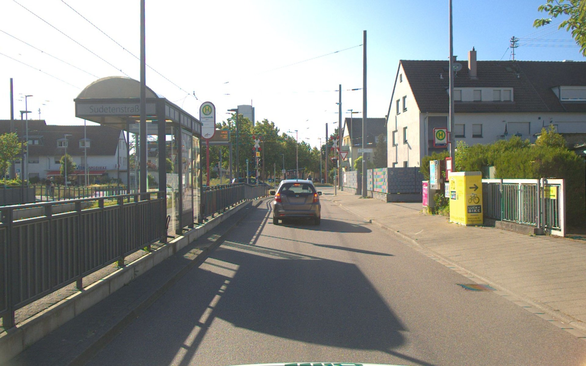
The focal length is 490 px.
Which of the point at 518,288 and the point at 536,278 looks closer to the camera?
the point at 518,288

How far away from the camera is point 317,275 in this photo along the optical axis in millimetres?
8094

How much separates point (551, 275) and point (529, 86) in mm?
40997

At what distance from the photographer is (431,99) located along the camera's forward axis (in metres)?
41.7

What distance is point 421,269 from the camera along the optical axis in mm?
8693

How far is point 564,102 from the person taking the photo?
42.4 meters

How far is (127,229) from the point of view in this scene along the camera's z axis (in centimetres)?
720

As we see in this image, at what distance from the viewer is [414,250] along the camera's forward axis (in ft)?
36.8

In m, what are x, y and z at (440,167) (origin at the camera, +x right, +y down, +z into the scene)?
(5.19, -0.44, 17.87)

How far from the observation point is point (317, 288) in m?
7.04

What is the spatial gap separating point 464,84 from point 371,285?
39.9 m

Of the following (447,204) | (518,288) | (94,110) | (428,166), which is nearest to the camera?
(518,288)

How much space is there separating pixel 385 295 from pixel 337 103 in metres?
44.3

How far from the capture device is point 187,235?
10676 millimetres

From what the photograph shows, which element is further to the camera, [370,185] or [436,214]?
[370,185]

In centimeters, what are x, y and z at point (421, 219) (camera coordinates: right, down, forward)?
(425, 128, 1695)

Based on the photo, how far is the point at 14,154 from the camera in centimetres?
3515

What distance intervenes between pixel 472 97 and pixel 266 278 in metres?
38.2

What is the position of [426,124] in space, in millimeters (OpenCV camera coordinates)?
(10658, -4395, 40918)

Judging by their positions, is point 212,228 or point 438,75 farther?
point 438,75

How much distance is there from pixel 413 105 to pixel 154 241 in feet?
120

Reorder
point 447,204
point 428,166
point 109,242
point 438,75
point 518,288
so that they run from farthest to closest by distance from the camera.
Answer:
1. point 438,75
2. point 428,166
3. point 447,204
4. point 518,288
5. point 109,242

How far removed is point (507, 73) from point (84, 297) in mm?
46402
